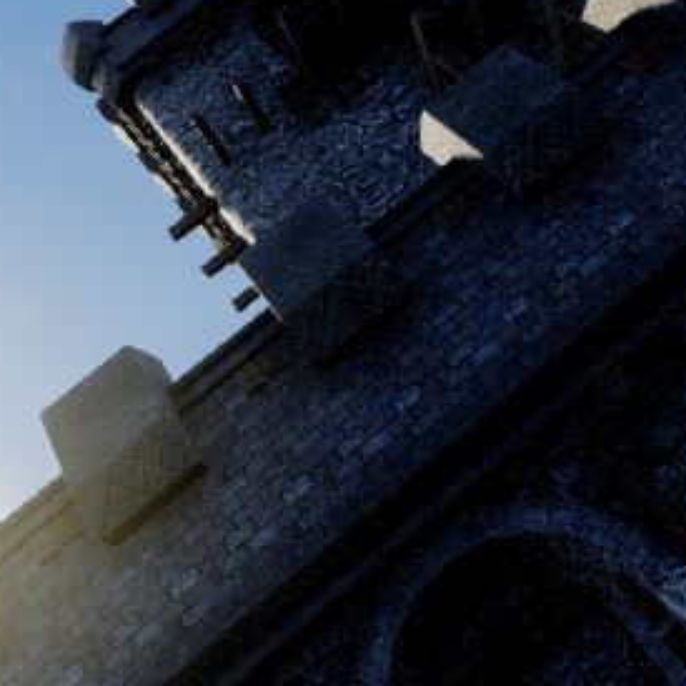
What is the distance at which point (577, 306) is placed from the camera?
8604 millimetres

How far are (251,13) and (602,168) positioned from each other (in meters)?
14.5

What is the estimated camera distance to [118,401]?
9.29 meters

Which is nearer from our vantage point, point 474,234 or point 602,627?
point 474,234

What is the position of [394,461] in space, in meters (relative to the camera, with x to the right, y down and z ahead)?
(0.48, 1.14, 8.52)

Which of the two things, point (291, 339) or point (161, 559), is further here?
point (291, 339)

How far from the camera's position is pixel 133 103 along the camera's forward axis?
21.2m

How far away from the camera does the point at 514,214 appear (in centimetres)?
932

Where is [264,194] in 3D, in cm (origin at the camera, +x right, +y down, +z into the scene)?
(-181, -343, 1758)

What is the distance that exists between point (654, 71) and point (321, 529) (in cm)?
657

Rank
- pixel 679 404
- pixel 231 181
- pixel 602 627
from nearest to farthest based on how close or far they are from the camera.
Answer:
pixel 679 404
pixel 231 181
pixel 602 627

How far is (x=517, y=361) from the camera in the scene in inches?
337

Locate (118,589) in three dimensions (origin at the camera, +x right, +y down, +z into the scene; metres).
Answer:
(-2.43, 2.55, 8.88)

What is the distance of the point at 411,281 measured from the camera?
30.7 feet

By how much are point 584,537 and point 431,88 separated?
11516mm

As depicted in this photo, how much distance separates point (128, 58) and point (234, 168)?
553 centimetres

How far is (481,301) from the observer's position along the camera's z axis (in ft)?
29.4

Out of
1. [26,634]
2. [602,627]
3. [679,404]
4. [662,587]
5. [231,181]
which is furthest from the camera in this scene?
[602,627]

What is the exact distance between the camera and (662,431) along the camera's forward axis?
26.8 feet

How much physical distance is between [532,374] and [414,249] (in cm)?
212

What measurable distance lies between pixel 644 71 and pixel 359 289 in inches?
172

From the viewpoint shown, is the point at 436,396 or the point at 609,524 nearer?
the point at 609,524

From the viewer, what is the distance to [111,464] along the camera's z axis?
9.00m
